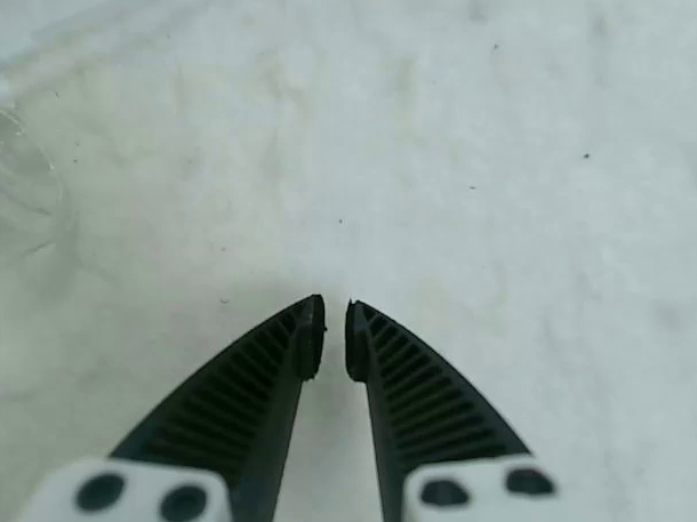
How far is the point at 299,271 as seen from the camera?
16.2 centimetres

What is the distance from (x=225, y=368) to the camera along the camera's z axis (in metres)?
0.108

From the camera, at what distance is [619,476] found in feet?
0.507

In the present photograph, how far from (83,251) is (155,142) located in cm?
4.1

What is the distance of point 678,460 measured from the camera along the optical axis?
15.4 cm

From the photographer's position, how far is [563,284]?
16.0 cm

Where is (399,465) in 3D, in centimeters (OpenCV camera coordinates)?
(0.9, 3.4, 8.7)

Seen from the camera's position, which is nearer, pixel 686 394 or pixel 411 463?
pixel 411 463

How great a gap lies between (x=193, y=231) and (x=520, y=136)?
10.9 cm

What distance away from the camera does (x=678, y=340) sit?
0.157m

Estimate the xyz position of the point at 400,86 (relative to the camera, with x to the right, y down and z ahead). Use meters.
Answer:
(0.017, -0.057, 0.168)

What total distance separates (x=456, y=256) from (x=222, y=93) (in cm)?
9.2

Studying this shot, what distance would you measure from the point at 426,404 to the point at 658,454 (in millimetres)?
101

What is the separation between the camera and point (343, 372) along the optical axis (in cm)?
15.9

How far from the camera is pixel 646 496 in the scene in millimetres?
154

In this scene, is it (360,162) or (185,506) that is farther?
(360,162)

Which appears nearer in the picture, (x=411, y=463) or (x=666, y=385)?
(x=411, y=463)

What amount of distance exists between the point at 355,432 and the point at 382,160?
0.280 ft

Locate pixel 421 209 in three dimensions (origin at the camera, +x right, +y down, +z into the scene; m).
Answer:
(0.023, -0.016, 0.164)

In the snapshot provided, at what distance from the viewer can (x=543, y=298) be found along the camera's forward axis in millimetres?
160

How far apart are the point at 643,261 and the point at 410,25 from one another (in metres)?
0.106
